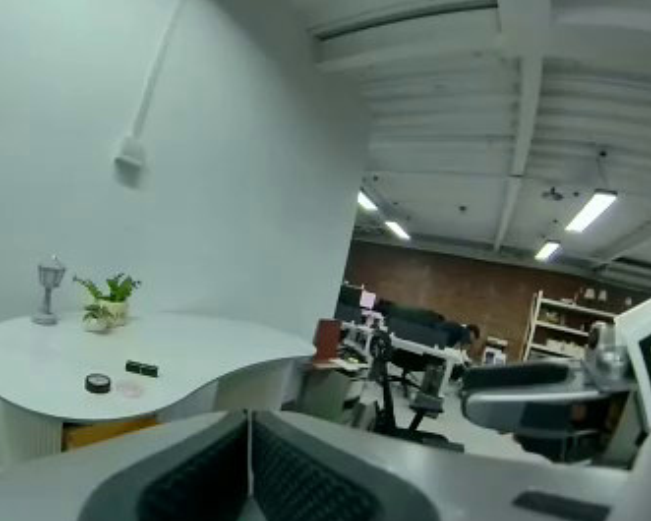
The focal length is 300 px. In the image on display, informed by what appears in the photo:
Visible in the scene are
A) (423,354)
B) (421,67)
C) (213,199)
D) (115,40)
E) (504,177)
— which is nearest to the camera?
(115,40)

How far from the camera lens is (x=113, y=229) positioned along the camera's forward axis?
868mm

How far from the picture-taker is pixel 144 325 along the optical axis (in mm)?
872

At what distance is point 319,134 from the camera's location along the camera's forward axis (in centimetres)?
197.1

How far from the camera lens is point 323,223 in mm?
2185

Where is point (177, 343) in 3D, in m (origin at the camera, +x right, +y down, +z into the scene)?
(-0.448, 0.261, 0.819)

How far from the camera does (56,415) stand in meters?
0.302

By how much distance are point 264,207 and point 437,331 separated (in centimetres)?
326.2

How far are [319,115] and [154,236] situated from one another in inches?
56.71

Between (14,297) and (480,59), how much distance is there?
9.111ft

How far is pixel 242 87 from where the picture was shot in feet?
4.289

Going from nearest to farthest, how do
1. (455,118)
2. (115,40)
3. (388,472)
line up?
(388,472), (115,40), (455,118)

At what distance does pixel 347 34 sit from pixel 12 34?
6.173 feet

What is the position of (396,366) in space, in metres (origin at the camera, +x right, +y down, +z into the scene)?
(1.117, 1.602, 4.475)

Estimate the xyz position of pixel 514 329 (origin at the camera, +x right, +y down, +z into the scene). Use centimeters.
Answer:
(369.1, 128.2, 548.7)

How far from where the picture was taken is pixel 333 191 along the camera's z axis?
7.324 feet

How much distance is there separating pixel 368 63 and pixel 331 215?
3.543ft

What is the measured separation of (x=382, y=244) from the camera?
6011 millimetres

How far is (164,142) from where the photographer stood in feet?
3.261

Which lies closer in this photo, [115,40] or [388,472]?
[388,472]

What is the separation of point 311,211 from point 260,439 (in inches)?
77.14

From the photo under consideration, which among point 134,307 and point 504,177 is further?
point 504,177
